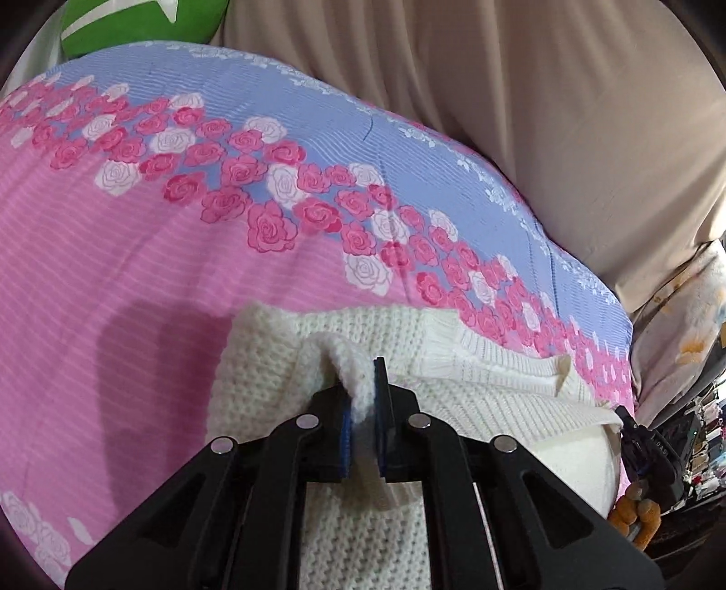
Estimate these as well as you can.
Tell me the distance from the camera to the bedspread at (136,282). 10.5 cm
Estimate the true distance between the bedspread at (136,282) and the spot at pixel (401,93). 47.6 cm
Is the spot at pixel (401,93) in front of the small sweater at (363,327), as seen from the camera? nope
